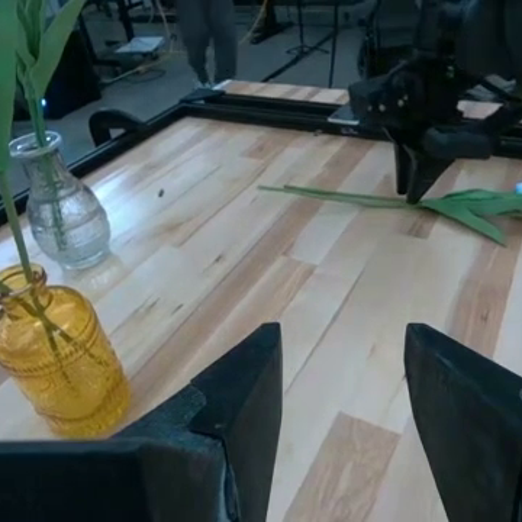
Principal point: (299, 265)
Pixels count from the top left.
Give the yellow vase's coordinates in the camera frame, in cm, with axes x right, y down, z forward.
(-15.4, 5.2, 29.1)
